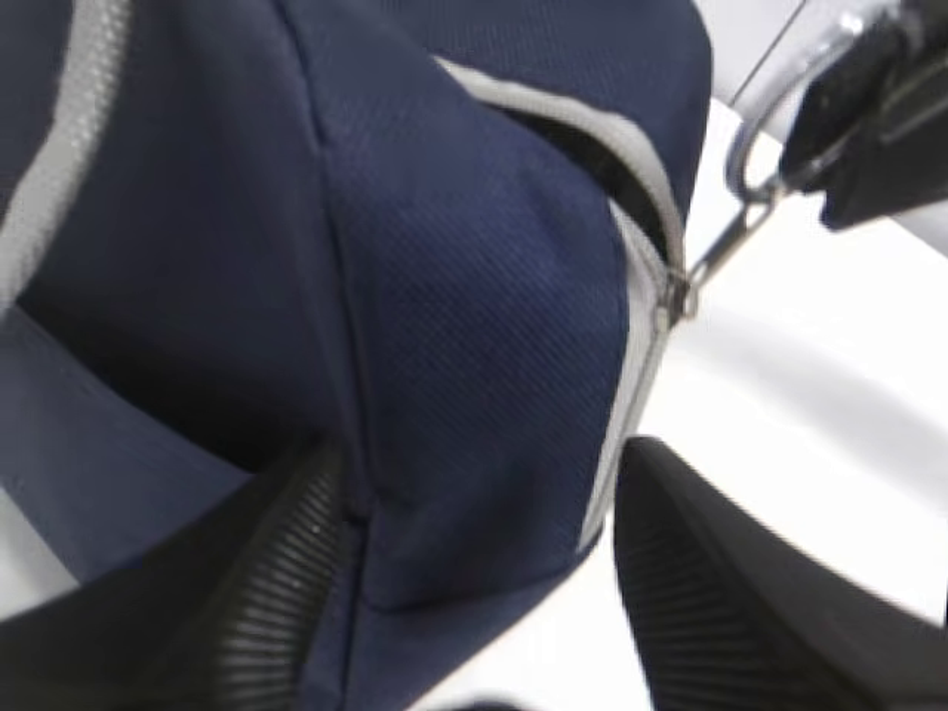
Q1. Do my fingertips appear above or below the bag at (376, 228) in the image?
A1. below

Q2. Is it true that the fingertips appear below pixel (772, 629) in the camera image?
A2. no

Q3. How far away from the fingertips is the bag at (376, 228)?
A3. 5.2 cm

